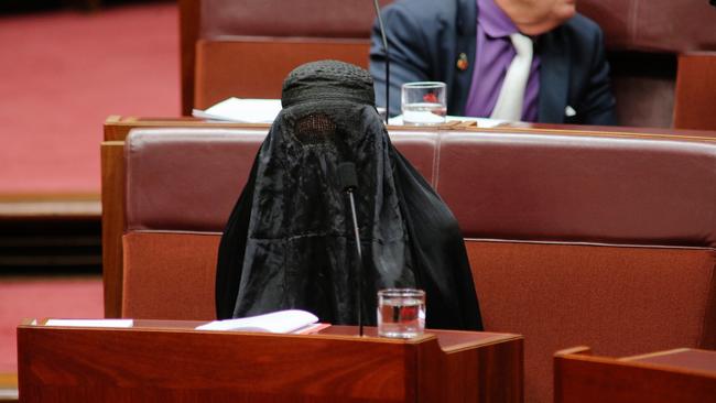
length the microphone seen at (347,188) please -> 1.1 feet
i need the depth for the person wearing black burqa seen at (317,219) -> 13.7 feet
What would you say the width of the person wearing black burqa seen at (317,219) is? -> 2.0 feet
would the glass of water seen at (401,313) be more than 0.16 feet across -> yes
Give the depth of the glass of water seen at (401,313) relative to the camera. -> 12.3 feet
How far do you reckon the open document seen at (270,323) is from the person wearing black burqa seen at (317,219)? -> 1.4 feet
